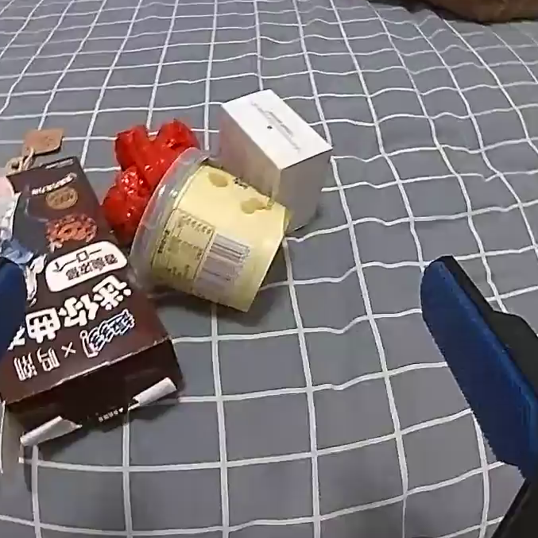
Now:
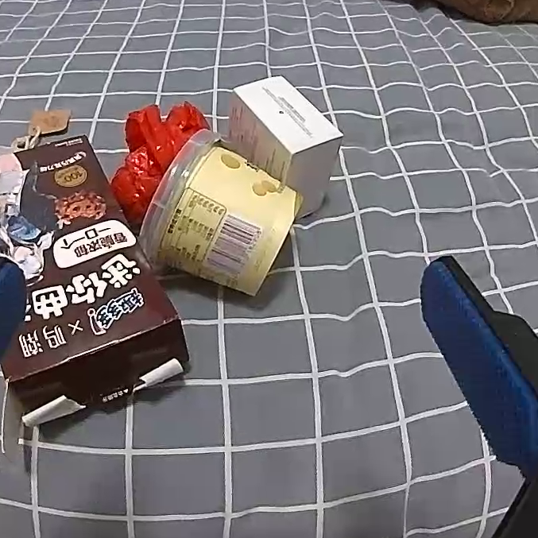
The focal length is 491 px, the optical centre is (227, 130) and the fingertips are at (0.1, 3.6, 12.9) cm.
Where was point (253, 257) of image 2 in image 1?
[243, 275]
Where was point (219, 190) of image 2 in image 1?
[207, 209]
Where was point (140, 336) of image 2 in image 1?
[132, 357]
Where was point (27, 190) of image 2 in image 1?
[19, 213]
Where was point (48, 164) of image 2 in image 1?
[40, 187]
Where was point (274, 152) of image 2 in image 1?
[263, 167]
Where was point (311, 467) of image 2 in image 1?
[308, 480]
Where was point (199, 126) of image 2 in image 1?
[187, 144]
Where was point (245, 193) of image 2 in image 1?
[233, 212]
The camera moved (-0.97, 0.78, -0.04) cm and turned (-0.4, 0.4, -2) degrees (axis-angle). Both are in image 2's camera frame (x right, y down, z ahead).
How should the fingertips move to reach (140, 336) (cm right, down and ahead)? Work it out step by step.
In image 1: (132, 357)
Lens distortion: too large to triangulate
Depth by eye ~ 21.2 cm
Right of the camera ~ -4.0 cm
Down from the camera ~ 9.6 cm
Offset = (right, down, depth) - fingertips = (-4.0, 9.6, 21.2) - (0.1, 3.6, 12.9) = (-4.1, 6.0, 8.3) cm
Between the fingers? no
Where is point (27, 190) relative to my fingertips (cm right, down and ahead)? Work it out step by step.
In image 1: (19, 213)
Lens distortion: too large to triangulate
Depth by eye ~ 27.2 cm
Right of the camera ~ -11.8 cm
Down from the camera ~ 3.5 cm
Offset = (right, down, depth) - fingertips = (-11.8, 3.5, 27.2) - (0.1, 3.6, 12.9) = (-11.9, -0.1, 14.3) cm
Between the fingers? no
